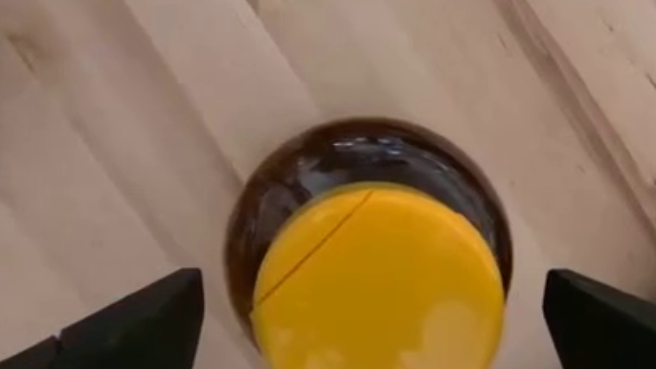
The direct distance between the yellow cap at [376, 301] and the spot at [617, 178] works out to 17.7 cm.
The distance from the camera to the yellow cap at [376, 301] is 9.8 cm.
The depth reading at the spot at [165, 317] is 8.6 cm.
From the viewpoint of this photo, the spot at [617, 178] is 22.9 cm away.
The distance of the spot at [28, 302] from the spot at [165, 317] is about 19.1 cm.
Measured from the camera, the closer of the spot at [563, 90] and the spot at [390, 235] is the spot at [390, 235].
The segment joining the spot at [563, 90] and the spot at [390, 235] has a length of 16.3 cm.
